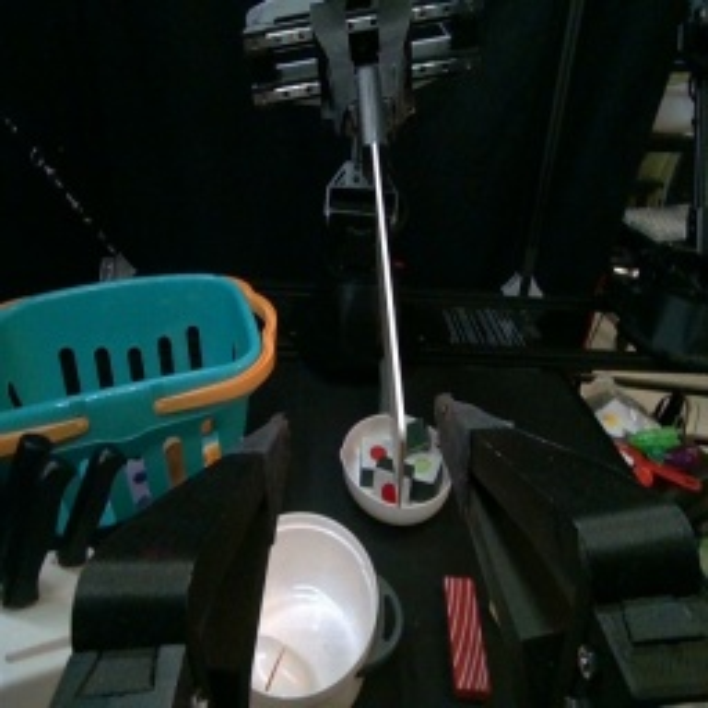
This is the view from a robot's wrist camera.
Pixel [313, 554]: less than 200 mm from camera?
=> no
